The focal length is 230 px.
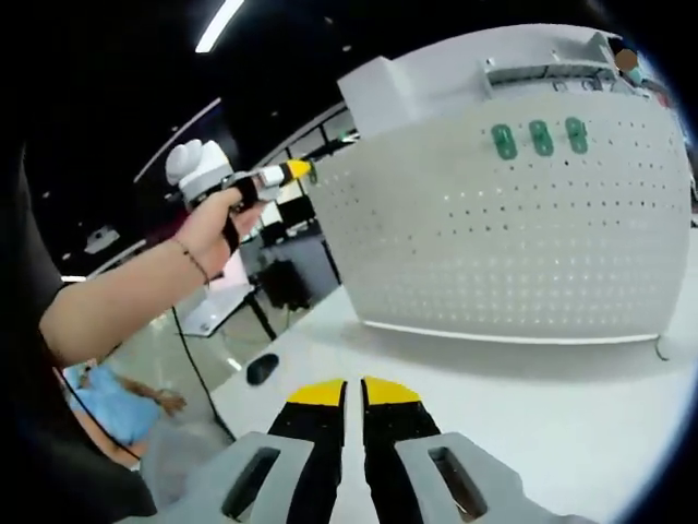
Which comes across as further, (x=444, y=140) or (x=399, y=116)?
(x=399, y=116)

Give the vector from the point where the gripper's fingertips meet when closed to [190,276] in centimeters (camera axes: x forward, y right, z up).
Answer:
(6.7, -17.8, 4.9)

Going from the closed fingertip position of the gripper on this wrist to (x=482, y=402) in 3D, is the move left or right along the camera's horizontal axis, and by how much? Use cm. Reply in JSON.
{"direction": "right", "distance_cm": 17.1}

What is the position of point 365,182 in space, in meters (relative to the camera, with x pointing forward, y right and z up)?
(0.362, 0.021, 0.144)

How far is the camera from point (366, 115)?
2.341 meters

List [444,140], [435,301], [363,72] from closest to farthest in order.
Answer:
[444,140] < [435,301] < [363,72]

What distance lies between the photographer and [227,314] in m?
0.649

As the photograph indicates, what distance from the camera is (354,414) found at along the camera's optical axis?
0.318m

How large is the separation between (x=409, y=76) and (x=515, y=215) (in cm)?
287.2

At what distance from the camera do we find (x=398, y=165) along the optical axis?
312 millimetres

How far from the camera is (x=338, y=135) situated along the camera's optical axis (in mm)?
3503

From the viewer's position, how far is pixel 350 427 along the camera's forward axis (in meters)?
0.296

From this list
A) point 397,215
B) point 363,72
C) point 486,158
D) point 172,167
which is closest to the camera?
point 172,167

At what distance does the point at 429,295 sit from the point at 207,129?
30.79 inches

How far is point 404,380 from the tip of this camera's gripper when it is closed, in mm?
269

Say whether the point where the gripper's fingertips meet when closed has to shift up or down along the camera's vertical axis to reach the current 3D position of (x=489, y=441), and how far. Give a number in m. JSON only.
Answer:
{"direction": "down", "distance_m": 0.158}

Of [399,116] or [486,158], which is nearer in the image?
[486,158]

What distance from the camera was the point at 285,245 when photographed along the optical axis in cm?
261.1

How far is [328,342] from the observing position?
0.531 m

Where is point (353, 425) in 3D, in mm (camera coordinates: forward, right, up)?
(298, 1, -237)

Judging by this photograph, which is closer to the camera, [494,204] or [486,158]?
[486,158]

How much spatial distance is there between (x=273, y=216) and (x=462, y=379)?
552.5 cm

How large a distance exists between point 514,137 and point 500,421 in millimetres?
359

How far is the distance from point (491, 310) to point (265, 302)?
10.965ft

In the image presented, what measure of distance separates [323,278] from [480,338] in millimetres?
2225

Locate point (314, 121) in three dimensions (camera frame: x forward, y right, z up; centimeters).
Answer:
(355.9, -70.4, 272.1)

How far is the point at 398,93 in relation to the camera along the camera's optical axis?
1.995 metres
